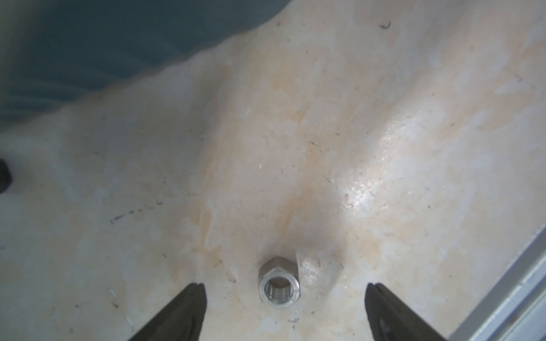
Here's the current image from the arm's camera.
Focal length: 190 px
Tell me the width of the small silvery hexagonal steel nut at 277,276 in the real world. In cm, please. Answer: I'd say 2.2 cm.
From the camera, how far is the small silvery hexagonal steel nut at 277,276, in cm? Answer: Approximately 10.6 cm.
